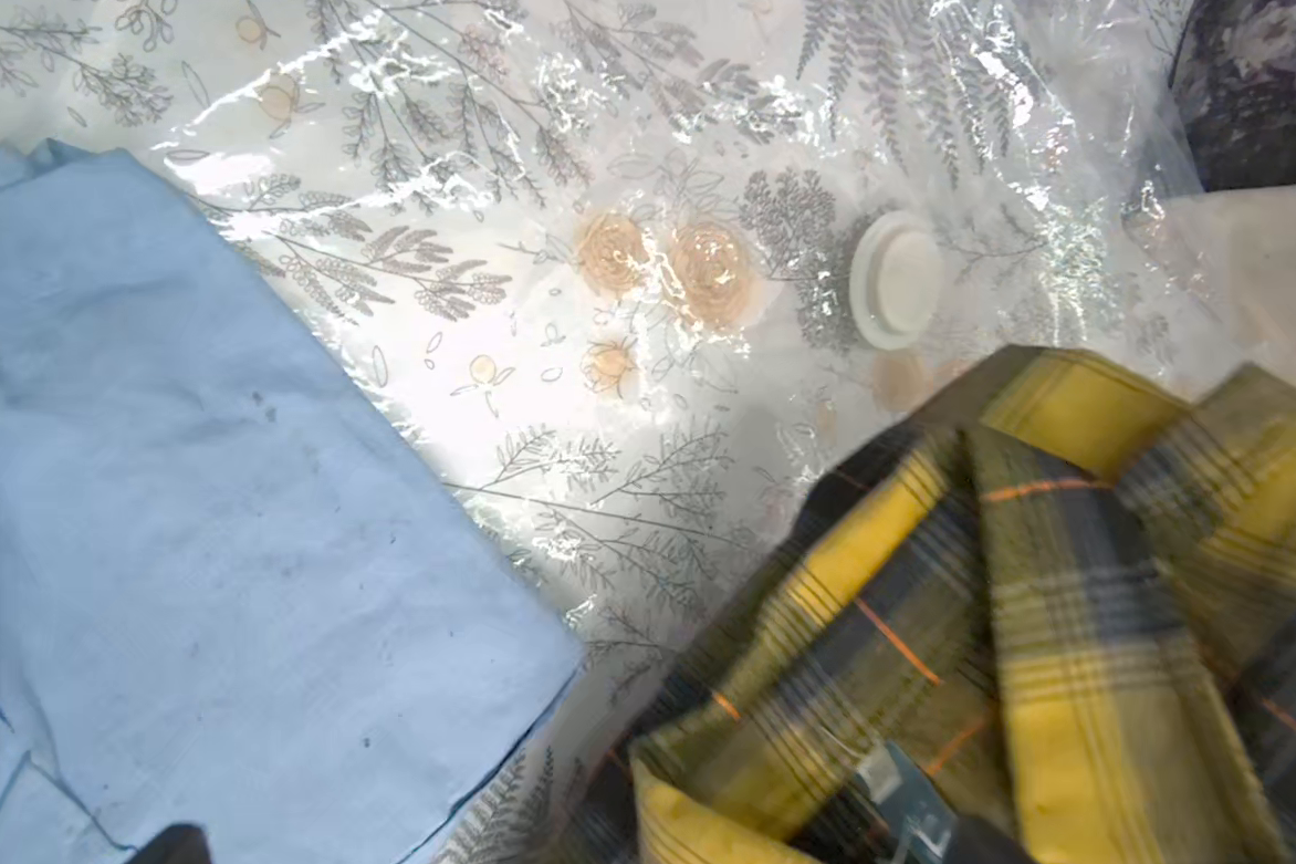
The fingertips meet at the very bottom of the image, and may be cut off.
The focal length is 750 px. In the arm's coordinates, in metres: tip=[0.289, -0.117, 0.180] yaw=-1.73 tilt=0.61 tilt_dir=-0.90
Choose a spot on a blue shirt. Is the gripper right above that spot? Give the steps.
Blue shirt: pixel (64, 521)
Where the gripper would land: (346, 581)
Error right in the picture ≈ -0.078 m
Error up in the picture ≈ 0.023 m
Picture right, in the arm's axes = (cos(yaw), sin(yaw)) = (cos(-1.73), sin(-1.73)) = (-0.159, -0.987)
Picture up, in the arm's axes = (-sin(yaw), cos(yaw)) = (0.987, -0.159)
Move = error right × picture right + error up × picture up = -0.078 × (-0.159, -0.987) + 0.023 × (0.987, -0.159) = (0.035, 0.073) m
New position = tip + move = (0.289, -0.117) + (0.035, 0.073) = (0.324, -0.044) m
Length of the move = √(0.035² + 0.073²) = 0.081 m
Lined up (within 0.02 m)? 0.081 ≥ 0.02, so no
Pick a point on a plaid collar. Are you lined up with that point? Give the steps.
Plaid collar: pixel (1100, 636)
Where the gripper would land: (346, 581)
Error right in the picture ≈ 0.153 m
Error up in the picture ≈ 0.002 m
Picture right, in the arm's axes = (cos(yaw), sin(yaw)) = (cos(-1.73), sin(-1.73)) = (-0.159, -0.987)
Picture up, in the arm's axes = (-sin(yaw), cos(yaw)) = (0.987, -0.159)
Move = error right × picture right + error up × picture up = 0.153 × (-0.159, -0.987) + 0.002 × (0.987, -0.159) = (-0.022, -0.151) m
New position = tip + move = (0.289, -0.117) + (-0.022, -0.151) = (0.267, -0.268) m
Length of the move = √((-0.022)² + (-0.151)²) = 0.153 m
Lined up (within 0.02 m)? 0.153 ≥ 0.02, so no
